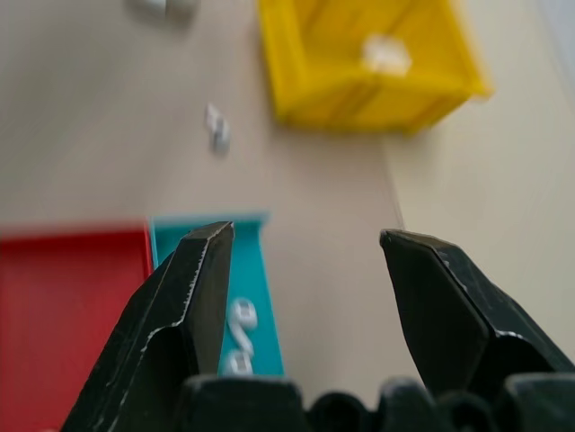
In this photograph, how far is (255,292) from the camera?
0.212 m

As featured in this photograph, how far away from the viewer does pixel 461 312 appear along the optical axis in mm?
64

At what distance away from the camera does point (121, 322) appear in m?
0.061

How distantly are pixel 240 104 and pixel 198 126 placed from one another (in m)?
0.039

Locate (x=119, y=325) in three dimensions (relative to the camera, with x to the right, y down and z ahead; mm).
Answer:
(-28, 19, 61)

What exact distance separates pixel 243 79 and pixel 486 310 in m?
0.252

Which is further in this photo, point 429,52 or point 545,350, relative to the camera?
point 429,52

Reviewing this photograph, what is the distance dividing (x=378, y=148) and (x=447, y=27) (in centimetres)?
11.9

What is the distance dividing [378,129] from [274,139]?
10.2 centimetres

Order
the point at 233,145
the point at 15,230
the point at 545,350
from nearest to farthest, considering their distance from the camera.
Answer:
the point at 545,350
the point at 15,230
the point at 233,145

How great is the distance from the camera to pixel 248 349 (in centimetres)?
19.8

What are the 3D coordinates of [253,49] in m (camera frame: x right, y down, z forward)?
(-0.024, -0.133, 0.285)

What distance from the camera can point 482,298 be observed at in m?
0.063

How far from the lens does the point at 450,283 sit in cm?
6.7

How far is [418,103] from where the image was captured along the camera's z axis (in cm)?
28.5

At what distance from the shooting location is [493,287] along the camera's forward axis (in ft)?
0.215

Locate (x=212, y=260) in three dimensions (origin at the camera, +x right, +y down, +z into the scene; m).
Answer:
(-0.015, 0.009, 0.074)

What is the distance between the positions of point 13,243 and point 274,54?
0.212 meters

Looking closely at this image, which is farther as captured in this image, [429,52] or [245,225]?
[429,52]

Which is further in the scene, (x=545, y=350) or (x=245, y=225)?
(x=245, y=225)

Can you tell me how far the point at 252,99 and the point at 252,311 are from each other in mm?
158

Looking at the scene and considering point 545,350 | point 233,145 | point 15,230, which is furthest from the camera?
point 233,145

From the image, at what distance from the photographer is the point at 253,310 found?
208 millimetres
